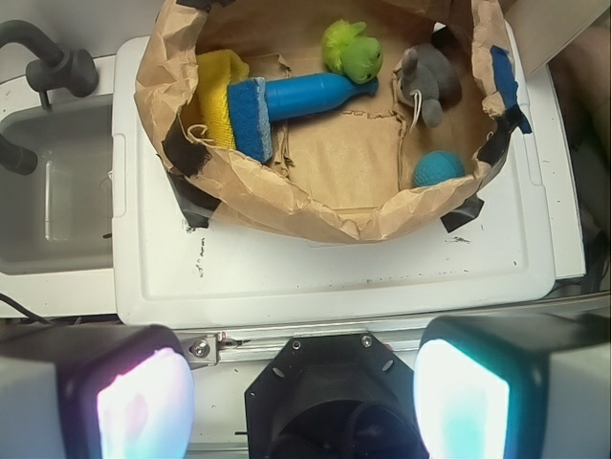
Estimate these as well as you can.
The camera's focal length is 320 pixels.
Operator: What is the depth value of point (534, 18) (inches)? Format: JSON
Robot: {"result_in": 10.4}
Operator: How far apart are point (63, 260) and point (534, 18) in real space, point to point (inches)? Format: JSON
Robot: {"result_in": 20.8}
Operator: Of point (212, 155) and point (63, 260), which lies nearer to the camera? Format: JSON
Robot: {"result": "point (212, 155)"}
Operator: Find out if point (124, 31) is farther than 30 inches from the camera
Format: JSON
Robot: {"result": false}
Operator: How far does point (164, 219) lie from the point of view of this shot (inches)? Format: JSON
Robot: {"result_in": 11.6}
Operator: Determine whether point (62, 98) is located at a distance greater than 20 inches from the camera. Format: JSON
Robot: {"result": false}
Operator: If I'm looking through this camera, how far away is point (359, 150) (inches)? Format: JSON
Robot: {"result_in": 11.3}
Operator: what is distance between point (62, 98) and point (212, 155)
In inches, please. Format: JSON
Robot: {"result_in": 11.4}
